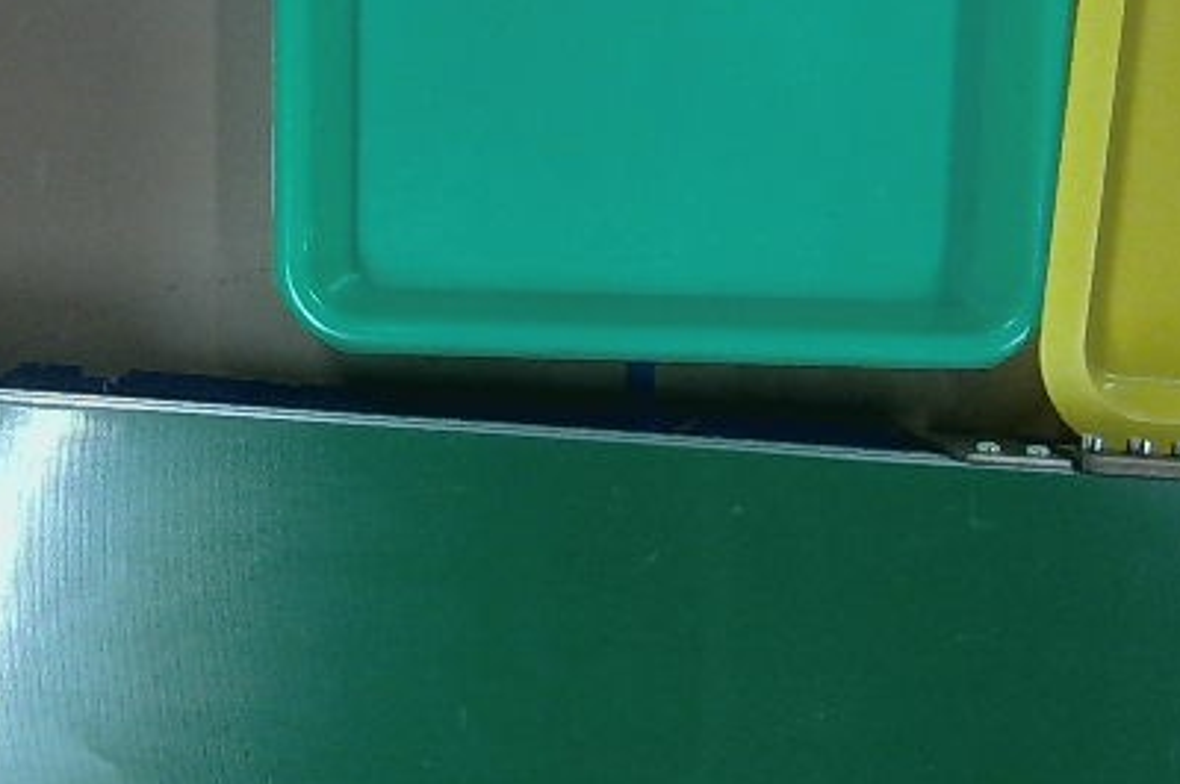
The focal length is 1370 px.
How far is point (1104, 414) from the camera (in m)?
0.441
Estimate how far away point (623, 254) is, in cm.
46.4
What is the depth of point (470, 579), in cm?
40.9
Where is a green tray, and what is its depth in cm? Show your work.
Pixel: (674, 4)
Edges: (279, 31), (1066, 38)
Size in pixels = sqrt((1066 - 279)^2 + (38 - 31)^2) = 787 px
Real size: about 24.9 cm
Distance from the camera = focal length * real size / size in pixels = 1370 * 24.9 / 787 = 43.3 cm
